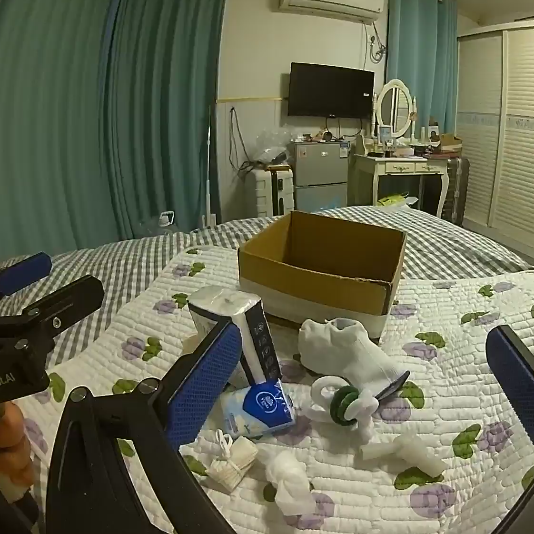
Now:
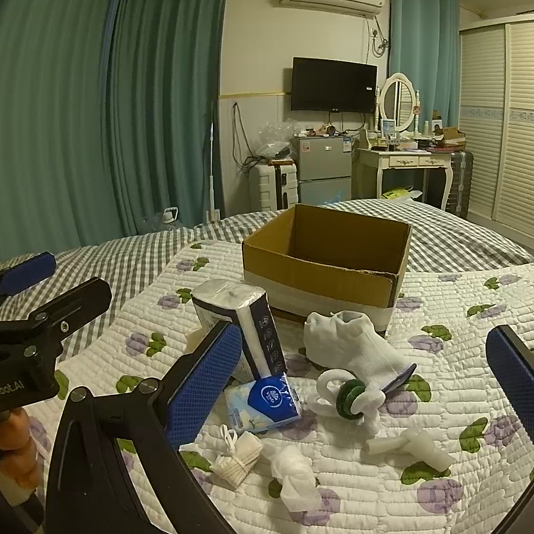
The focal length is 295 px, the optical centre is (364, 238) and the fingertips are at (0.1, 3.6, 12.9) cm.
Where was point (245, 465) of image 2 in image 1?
[240, 469]
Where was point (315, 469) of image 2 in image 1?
[309, 473]
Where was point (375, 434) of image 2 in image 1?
[369, 440]
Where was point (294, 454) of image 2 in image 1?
[288, 459]
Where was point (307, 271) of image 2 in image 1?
[302, 278]
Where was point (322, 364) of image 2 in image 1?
[317, 371]
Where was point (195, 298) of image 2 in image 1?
[191, 304]
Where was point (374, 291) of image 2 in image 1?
[369, 299]
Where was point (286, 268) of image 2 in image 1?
[281, 275]
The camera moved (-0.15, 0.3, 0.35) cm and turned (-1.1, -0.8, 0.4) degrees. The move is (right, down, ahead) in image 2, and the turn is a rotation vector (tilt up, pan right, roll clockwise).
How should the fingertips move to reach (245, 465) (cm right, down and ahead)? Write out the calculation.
Match in image 1: (240, 469)
Lens distortion: too large to triangulate
Depth ≈ 19.3 cm
Right of the camera ≈ -11.0 cm
Down from the camera ≈ 20.8 cm
From the fingertips = (right, down, depth) - fingertips = (-11.0, 20.8, 19.3) - (0.1, 3.6, 12.9) = (-11.1, 17.2, 6.4) cm
Between the fingers? no
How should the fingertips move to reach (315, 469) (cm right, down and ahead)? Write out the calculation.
Match in image 1: (309, 473)
Lens distortion: too large to triangulate
Depth ≈ 20.4 cm
Right of the camera ≈ -4.5 cm
Down from the camera ≈ 21.0 cm
From the fingertips = (right, down, depth) - fingertips = (-4.5, 21.0, 20.4) - (0.1, 3.6, 12.9) = (-4.6, 17.4, 7.5) cm
Between the fingers? no
